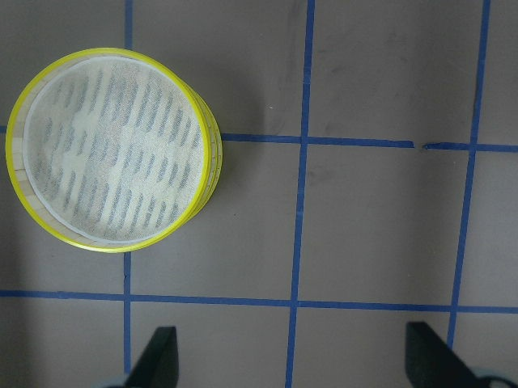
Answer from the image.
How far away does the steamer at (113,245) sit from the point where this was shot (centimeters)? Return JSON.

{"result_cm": 42.5}

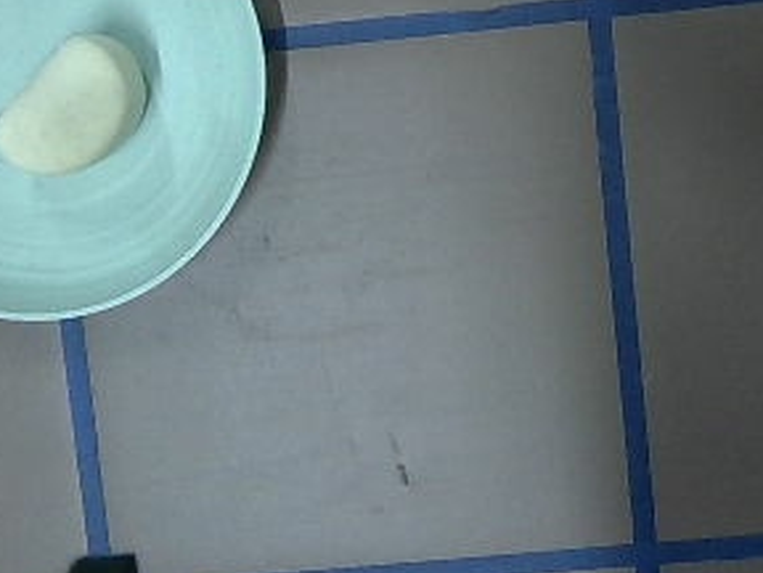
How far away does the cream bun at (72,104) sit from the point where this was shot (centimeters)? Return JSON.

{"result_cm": 49.5}

